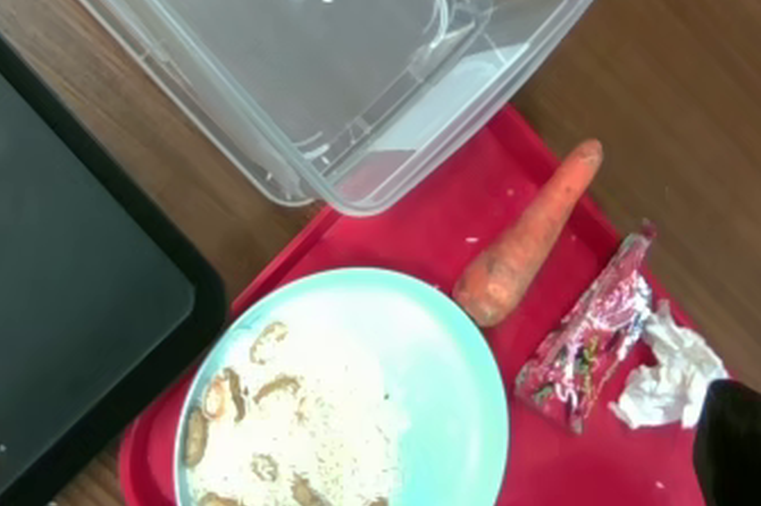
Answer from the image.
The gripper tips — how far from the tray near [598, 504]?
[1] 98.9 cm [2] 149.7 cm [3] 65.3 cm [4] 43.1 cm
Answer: 4
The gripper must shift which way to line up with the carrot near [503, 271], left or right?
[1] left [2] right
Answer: 2
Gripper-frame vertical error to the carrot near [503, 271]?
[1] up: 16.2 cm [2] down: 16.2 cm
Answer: 2
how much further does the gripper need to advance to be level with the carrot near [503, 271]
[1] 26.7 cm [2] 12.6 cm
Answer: 1
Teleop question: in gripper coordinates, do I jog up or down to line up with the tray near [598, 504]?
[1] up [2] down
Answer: 2
